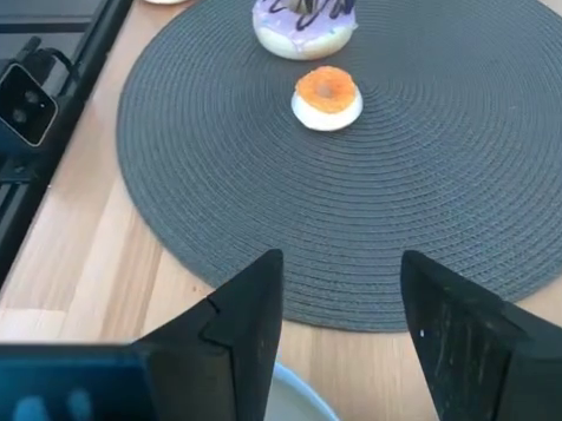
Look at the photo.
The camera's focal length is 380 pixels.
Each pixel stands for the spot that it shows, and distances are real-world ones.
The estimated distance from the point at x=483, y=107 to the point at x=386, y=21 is 4.8 in.
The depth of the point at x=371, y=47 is 12.3 in.
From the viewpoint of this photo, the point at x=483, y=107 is 10.6 in away.
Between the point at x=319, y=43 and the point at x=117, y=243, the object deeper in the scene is the point at x=319, y=43.
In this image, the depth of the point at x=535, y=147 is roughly 9.7 in.
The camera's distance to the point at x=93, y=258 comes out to 9.5 in.
